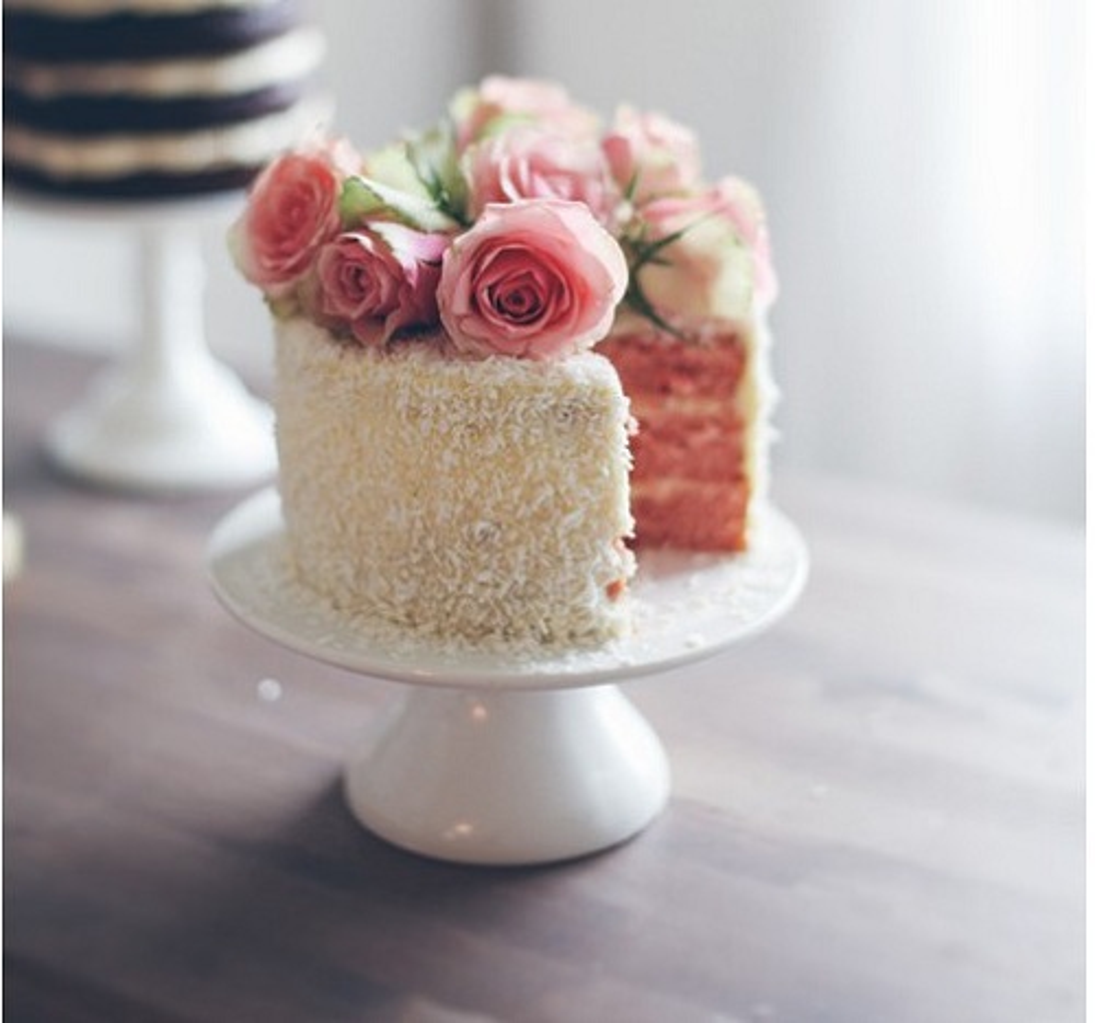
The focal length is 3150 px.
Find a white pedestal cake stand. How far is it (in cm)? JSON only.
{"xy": [511, 708], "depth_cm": 98.8}
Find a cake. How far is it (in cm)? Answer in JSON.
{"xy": [511, 366], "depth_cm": 92.4}
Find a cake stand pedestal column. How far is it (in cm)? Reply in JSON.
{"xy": [511, 774], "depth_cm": 98.8}
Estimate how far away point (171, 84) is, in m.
1.217
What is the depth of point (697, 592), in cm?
99.1
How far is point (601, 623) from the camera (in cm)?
94.6
